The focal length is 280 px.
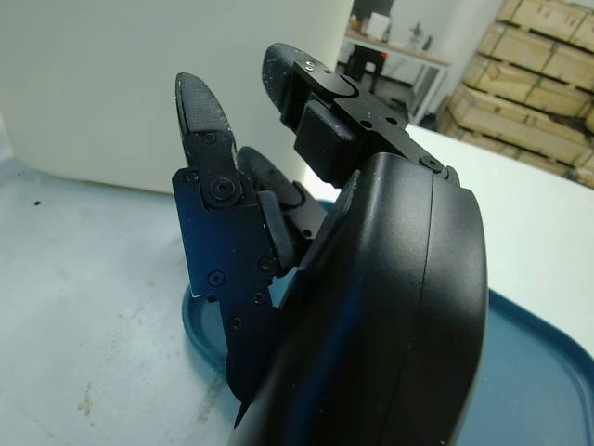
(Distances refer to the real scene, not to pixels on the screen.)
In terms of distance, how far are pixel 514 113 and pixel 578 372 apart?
302.4 cm

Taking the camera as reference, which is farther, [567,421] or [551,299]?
[551,299]

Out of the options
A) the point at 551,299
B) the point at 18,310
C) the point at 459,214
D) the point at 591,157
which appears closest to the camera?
the point at 459,214

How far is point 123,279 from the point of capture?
165mm

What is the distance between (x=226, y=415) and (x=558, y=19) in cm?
359.5

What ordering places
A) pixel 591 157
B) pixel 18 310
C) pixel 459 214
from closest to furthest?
1. pixel 459 214
2. pixel 18 310
3. pixel 591 157

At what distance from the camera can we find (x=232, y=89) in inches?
6.80

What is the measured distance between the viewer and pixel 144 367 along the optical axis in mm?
133

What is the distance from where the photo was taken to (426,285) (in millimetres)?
57

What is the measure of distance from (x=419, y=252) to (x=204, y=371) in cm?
12.4

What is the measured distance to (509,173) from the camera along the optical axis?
463mm

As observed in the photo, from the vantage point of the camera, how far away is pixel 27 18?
14.3 cm

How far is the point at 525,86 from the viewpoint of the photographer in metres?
2.470

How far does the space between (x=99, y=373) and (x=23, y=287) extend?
68mm

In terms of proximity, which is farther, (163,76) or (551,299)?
(551,299)

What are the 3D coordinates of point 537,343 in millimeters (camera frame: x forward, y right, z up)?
(188, 173, -86)

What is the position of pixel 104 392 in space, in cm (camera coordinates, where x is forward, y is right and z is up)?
(12.1, -8.1, -7.7)

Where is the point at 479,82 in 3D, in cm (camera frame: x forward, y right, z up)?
(264.6, 184.4, 130.2)

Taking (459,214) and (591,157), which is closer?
(459,214)

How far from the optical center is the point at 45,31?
0.148 m

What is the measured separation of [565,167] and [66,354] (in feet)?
10.781

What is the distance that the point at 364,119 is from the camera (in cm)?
9.4

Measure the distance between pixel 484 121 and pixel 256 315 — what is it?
317.0 centimetres
